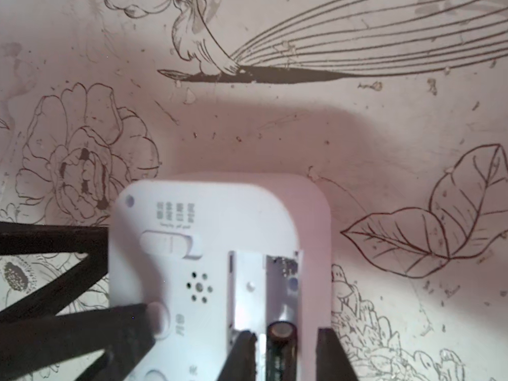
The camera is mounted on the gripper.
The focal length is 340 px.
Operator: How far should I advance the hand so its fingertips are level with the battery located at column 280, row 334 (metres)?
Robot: Around 0.008 metres forward.
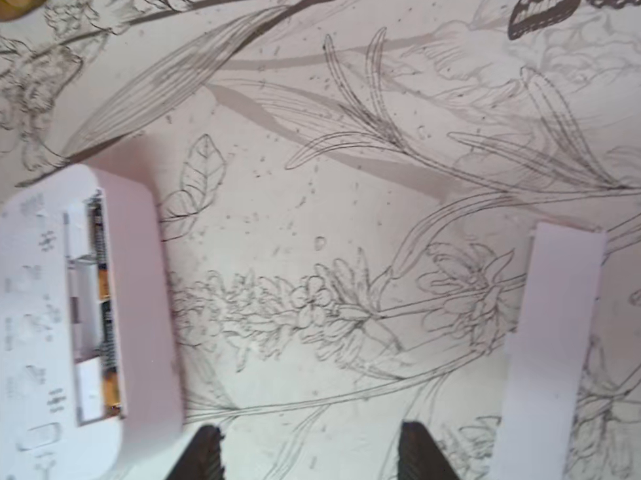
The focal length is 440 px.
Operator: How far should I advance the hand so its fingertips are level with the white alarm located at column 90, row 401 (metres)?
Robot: Around 0.074 metres forward.
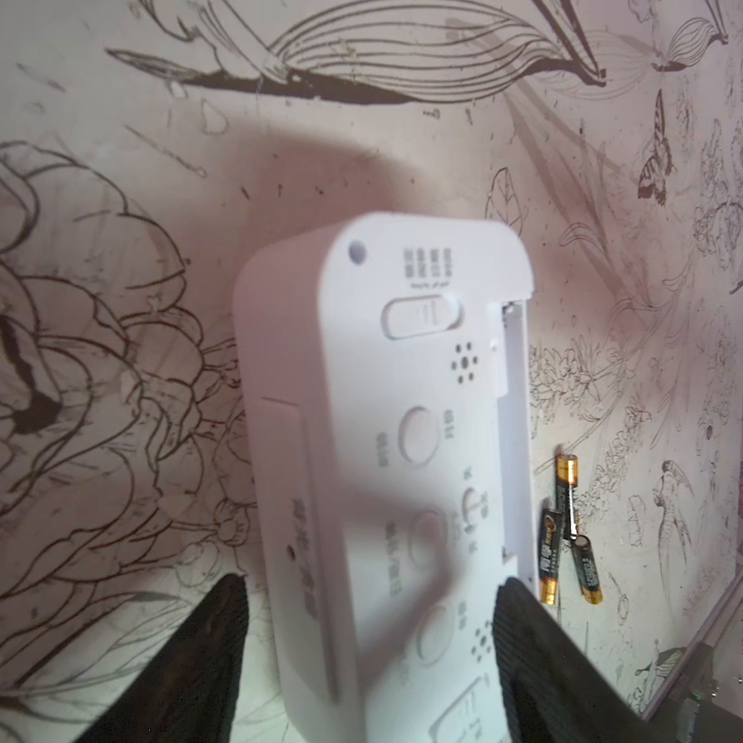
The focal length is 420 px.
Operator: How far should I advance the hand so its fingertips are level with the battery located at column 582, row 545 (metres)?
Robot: Around 0.109 metres forward.
